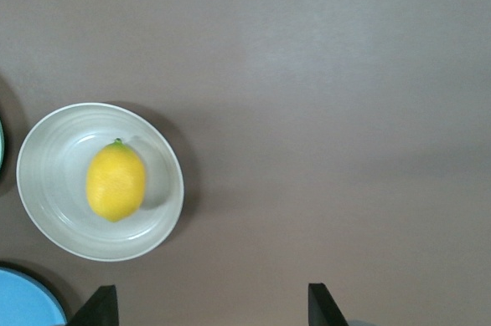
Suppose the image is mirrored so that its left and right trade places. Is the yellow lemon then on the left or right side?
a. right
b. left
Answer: a
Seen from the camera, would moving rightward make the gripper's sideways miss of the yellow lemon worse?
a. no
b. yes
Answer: b
